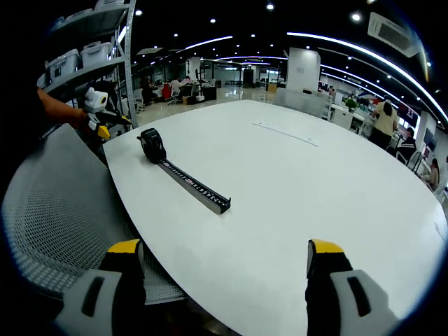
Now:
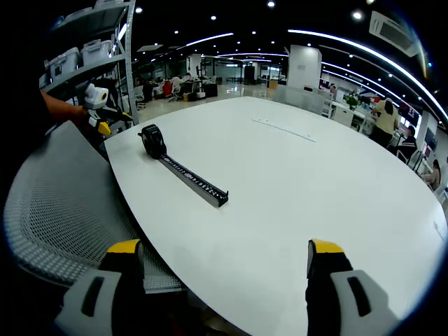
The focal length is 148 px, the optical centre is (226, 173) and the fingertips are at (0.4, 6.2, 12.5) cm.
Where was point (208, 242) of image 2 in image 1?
[209, 247]
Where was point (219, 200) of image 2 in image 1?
[221, 207]
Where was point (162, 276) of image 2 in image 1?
[163, 285]
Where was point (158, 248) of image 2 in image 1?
[158, 256]
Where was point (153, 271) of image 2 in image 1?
[154, 280]
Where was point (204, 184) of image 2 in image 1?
[206, 190]
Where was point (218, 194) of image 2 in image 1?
[219, 201]
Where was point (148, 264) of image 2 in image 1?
[149, 274]
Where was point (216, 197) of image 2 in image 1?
[218, 203]
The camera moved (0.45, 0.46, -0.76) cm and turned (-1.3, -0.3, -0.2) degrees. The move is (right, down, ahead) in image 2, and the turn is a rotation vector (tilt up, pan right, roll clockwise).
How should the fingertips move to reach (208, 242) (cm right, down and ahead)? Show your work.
Same point in image 1: (209, 247)
Lens distortion: small
Corrected for the turn = (209, 247) rotated by (1.3, 0.3, 0.2) degrees = (210, 243)
Shift in x = 210 - 208 = 2 px, too small to triangulate
Depth by eye ~ 20.3 cm
Right of the camera ~ -2.7 cm
Down from the camera ~ 10.3 cm
Offset = (right, down, depth) - fingertips = (-2.7, 10.3, 20.3) - (0.4, 6.2, 12.5) = (-3.1, 4.1, 7.8) cm
Is that point where the fingertips would close? no
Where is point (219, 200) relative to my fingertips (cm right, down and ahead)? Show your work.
Same point in image 1: (221, 207)
Lens distortion: small
Corrected for the turn = (221, 207) rotated by (1.3, 0.3, 0.2) degrees = (222, 203)
Shift in x = 222 - 219 = 3 px, too small to triangulate
Depth by eye ~ 25.2 cm
Right of the camera = (x - centre x) * depth / focal length = (219 - 226) * 25.2 / 148 = -1.2 cm
Down from the camera = (y - centre y) * depth / focal length = (200 - 173) * 25.2 / 148 = 4.6 cm
Offset = (right, down, depth) - fingertips = (-1.2, 4.6, 25.2) - (0.4, 6.2, 12.5) = (-1.6, -1.6, 12.7) cm
Is that point where the fingertips would close? no
